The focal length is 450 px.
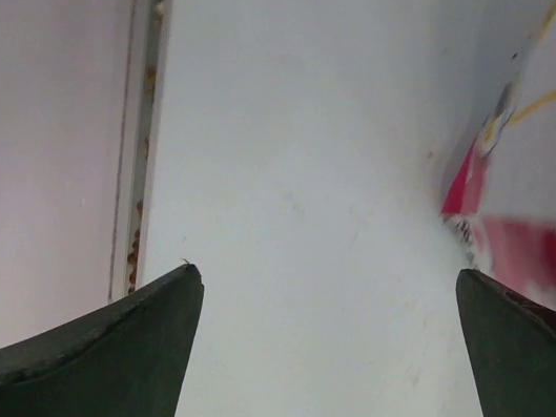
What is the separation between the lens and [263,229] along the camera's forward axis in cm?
25.4

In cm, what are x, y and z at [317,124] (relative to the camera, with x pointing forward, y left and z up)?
(23.1, -2.1, 4.3)

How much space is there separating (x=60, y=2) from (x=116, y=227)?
13.1 centimetres

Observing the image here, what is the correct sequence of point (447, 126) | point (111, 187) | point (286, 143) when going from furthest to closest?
point (111, 187) → point (286, 143) → point (447, 126)

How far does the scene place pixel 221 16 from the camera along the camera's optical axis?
0.231 metres

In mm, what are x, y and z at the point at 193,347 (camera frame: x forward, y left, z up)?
(287, 51, -87)

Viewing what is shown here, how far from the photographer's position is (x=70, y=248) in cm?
29.0

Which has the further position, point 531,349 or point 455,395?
point 455,395

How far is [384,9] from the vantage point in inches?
8.22

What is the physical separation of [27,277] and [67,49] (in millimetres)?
131

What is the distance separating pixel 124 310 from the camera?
0.108m

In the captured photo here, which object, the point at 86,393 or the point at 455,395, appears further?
the point at 455,395

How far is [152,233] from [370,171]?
132 mm

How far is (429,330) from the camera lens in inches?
9.52

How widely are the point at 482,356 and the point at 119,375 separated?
9.2 centimetres

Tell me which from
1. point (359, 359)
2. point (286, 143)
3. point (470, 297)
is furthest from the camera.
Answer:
point (359, 359)

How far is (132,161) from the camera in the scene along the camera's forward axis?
0.901 ft

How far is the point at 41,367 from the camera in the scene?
7.5cm

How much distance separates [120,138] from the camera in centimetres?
27.7

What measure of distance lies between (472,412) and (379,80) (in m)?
0.194

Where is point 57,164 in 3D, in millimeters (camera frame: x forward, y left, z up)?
(266, 120, 24)

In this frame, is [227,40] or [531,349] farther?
[227,40]

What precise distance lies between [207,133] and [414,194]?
11.4cm
